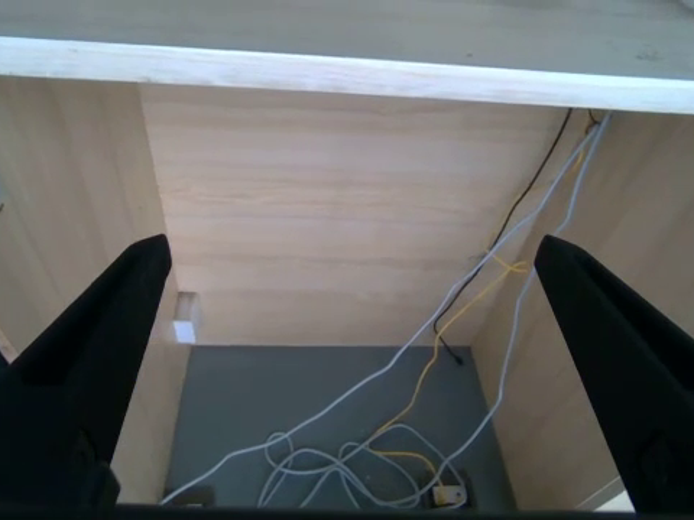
Input: Which one's nearer, the surface at column 208, row 150 or the surface at column 187, row 347?
Output: surface at column 208, row 150
Input: For this image, is the surface at column 236, row 441 less than 60 centimetres away from the camera? Reply YES or NO.
Output: NO
Input: The surface at column 214, row 483: how much farther than the surface at column 2, row 192 (centimetres)? Leave out the unit.
Output: 65.3
Input: Given the surface at column 433, row 298 and the surface at column 285, row 244, return the one closer to the camera.
Output: surface at column 285, row 244
